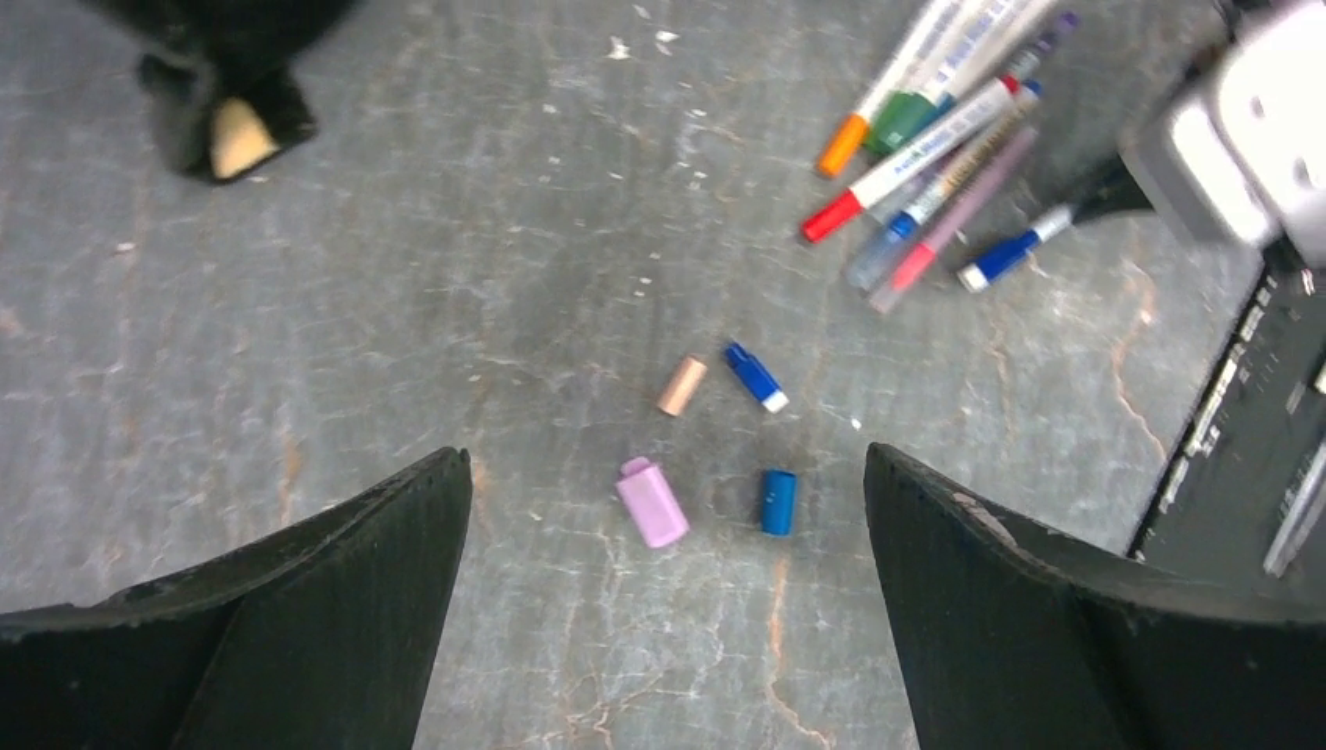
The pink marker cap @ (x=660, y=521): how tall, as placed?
17mm
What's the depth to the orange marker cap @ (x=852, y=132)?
335mm
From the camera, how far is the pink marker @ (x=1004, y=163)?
338mm
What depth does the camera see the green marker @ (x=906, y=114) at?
328mm
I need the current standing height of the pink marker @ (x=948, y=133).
23mm
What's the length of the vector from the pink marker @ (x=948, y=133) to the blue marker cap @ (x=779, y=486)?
192mm
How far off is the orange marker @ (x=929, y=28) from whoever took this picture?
332mm
